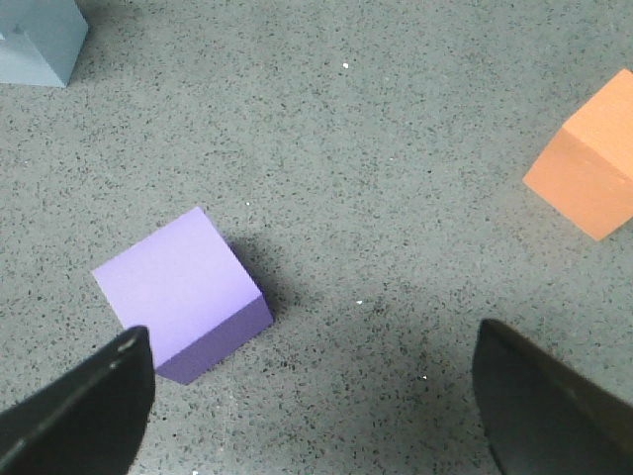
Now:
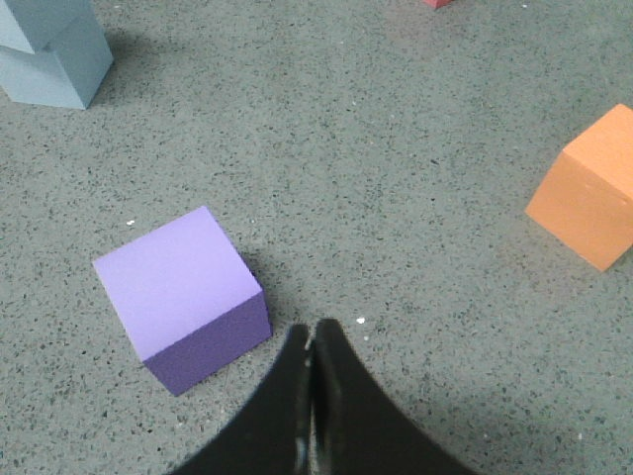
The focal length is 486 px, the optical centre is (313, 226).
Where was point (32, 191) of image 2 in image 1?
[22, 181]
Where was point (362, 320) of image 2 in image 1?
[361, 301]
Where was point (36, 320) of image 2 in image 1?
[43, 316]
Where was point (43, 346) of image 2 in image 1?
[53, 342]
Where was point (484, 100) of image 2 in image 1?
[482, 56]
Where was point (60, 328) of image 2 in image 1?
[68, 323]
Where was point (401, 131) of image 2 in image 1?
[396, 96]
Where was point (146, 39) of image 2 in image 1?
[121, 0]
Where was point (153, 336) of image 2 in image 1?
[159, 345]
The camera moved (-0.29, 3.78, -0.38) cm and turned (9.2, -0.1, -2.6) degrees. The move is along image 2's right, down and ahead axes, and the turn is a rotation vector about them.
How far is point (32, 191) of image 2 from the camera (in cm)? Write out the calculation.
In image 1: (22, 181)
Lens distortion: small
With the camera's turn undone = (22, 181) rotated by (-9.2, 0.1, 2.6) degrees = (25, 246)
Parallax in y = 246 - 191 = 55 px
Pixels from centre = 246 - 226 = 20 px
Depth = (focal length * move down - pixels from centre * move ahead) / parallax = (486 * 3.78 - 20 * (-0.38)) / 55 = (1837.08 - (-7.6)) / 55 = 1844.68 / 55 = 33.5 cm
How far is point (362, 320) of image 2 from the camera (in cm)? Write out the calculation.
In image 1: (361, 301)
Lens distortion: small
With the camera's turn undone = (361, 301) rotated by (-9.2, 0.1, 2.6) degrees = (358, 386)
Parallax in y = 386 - 320 = 66 px
Pixels from centre = 386 - 226 = 160 px
Depth = (focal length * move down - pixels from centre * move ahead) / parallax = (486 * 3.78 - 160 * (-0.38)) / 66 = (1837.08 - (-60.8)) / 66 = 1897.88 / 66 = 28.8 cm
